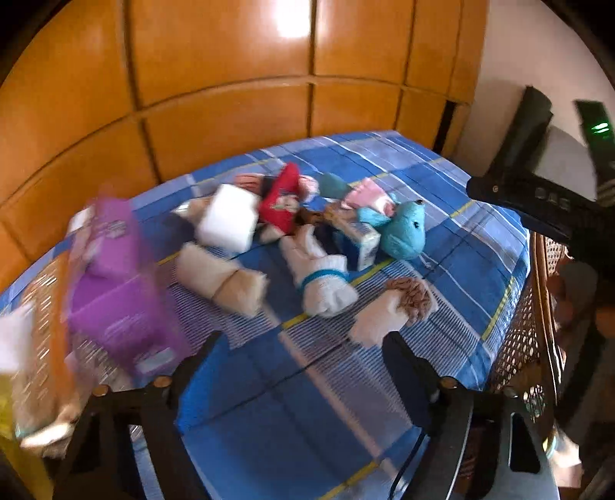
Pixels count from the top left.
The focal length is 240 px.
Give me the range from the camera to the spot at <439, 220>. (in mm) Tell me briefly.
The spot at <439, 220> lies at roughly 352 mm from the camera.
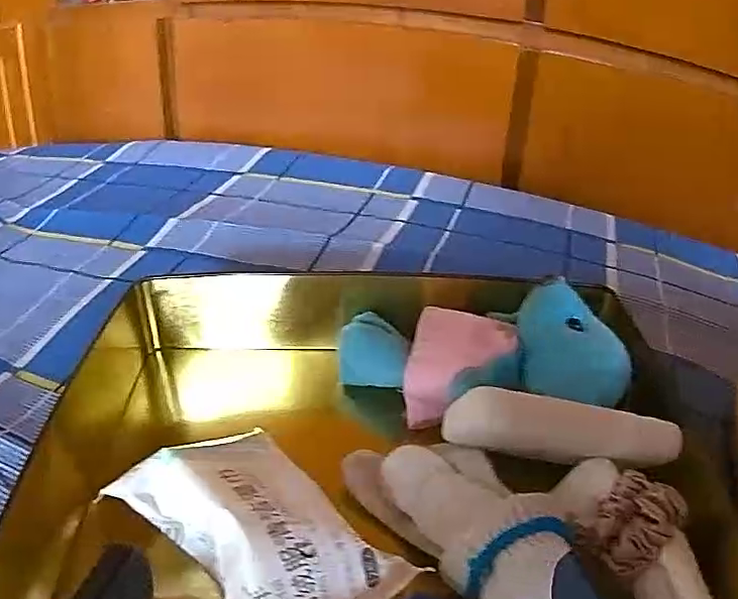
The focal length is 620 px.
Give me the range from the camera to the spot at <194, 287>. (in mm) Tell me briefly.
The spot at <194, 287> lies at roughly 342 mm from the camera.
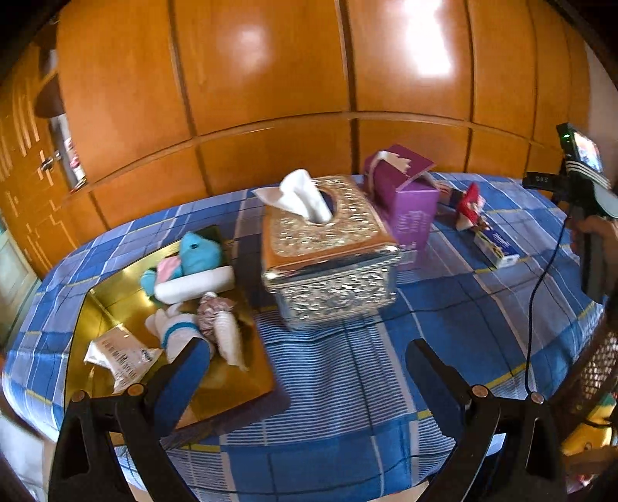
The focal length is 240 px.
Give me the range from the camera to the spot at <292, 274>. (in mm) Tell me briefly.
The spot at <292, 274> lies at roughly 189 mm from the camera.
